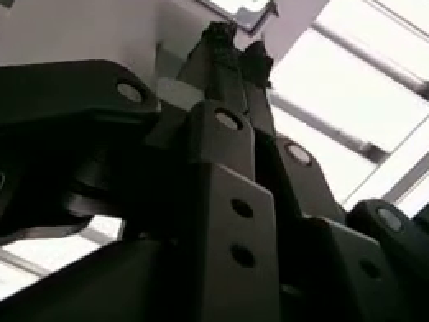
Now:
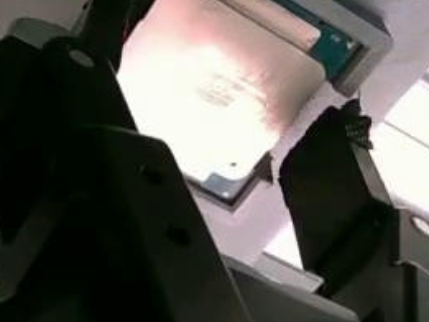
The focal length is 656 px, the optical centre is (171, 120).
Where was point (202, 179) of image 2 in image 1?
[234, 13]
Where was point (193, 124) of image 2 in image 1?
out of view
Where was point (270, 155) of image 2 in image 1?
out of view
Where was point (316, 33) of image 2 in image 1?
out of view
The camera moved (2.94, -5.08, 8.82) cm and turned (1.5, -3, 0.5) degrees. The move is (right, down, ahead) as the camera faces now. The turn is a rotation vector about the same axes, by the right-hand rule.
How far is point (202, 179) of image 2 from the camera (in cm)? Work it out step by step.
Same point in image 1: (234, 13)
Lens distortion: small
With the camera's turn undone = (234, 13) rotated by (-1.5, 3, -0.5) degrees = (268, 29)
Disparity in y = 29 - 179 = -150 px
Pixels from centre = 29 - 120 = -91 px
Depth = (focal length * move down - pixels from centre * move ahead) / disparity = (656 * (-5.08) - (-91) * 8.82) / (-150) = (-3332.48 - (-802.62)) / (-150) = -2529.86 / (-150) = 16.9 cm
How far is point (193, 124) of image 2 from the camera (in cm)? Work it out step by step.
Same point in image 1: out of view, so can't triangulate
Depth by eye ~ 15.7 cm
